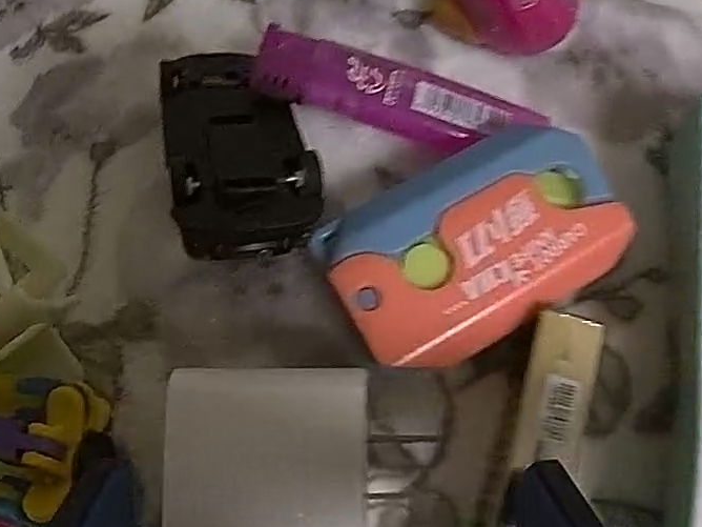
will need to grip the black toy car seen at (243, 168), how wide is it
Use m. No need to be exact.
About 0.03 m, judging by the image.

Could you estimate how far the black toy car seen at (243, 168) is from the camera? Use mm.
Around 137 mm.

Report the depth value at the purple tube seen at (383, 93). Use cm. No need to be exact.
Close to 16 cm.

